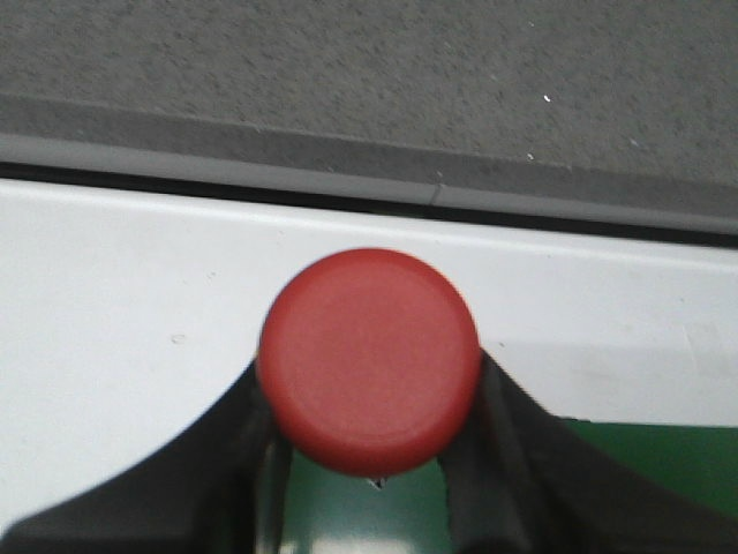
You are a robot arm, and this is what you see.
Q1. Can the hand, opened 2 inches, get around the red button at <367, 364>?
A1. Yes.

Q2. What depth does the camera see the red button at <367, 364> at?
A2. About 8.7 centimetres.

